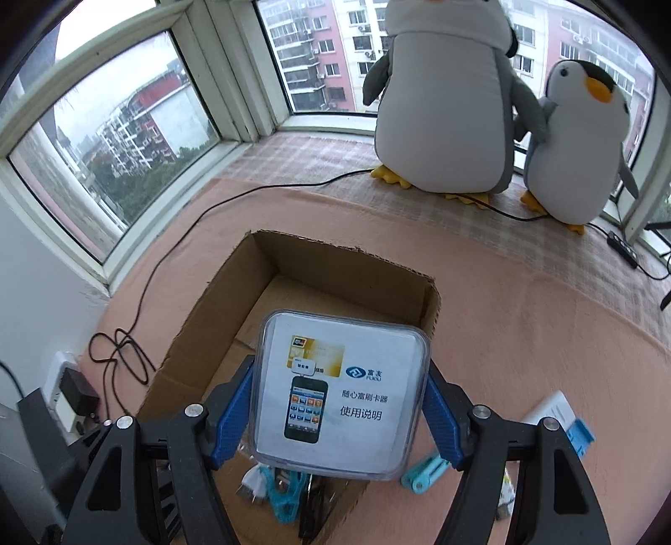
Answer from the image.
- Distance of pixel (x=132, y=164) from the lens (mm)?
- 315 mm.
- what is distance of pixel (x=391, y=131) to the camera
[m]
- 0.250 m.
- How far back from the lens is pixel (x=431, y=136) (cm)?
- 22.3 cm.
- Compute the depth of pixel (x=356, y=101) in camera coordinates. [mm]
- 370 mm.
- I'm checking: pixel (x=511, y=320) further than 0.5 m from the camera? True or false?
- False.
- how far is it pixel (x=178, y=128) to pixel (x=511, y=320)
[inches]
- 23.6 in.
